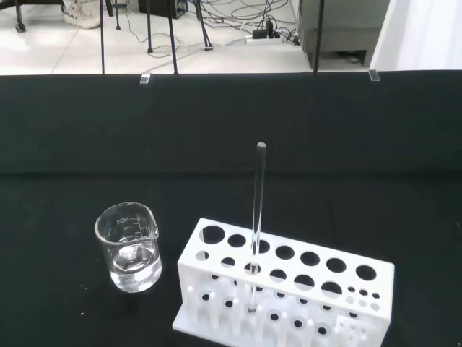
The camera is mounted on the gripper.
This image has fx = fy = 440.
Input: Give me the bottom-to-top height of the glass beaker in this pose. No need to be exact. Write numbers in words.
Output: ten centimetres
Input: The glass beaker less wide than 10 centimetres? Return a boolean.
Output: true
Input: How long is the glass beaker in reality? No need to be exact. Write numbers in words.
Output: eleven centimetres
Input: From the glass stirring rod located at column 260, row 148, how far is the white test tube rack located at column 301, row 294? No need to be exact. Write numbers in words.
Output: seventeen centimetres
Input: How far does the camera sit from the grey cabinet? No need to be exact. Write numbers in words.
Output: two hundred twenty-nine centimetres
